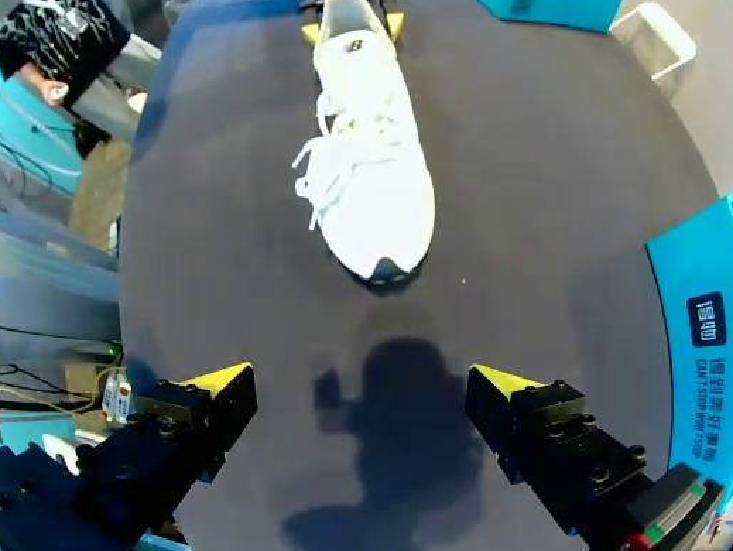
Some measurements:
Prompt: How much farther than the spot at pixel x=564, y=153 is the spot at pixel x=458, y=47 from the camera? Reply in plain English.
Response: 0.044 meters behind.

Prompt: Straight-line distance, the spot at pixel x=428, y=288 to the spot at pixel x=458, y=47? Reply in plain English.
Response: They're about 0.338 meters apart.

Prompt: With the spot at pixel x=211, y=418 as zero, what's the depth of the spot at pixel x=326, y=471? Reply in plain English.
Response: My estimate is 0.161 meters.

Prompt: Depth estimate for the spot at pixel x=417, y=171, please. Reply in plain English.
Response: The depth is 0.218 meters.

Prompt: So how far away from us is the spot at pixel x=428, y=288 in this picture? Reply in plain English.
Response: It's roughly 0.254 meters from the lens.

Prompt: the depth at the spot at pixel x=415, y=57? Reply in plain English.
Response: That's 0.309 meters.

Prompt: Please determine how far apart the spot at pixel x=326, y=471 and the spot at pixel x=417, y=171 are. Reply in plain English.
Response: 0.273 meters

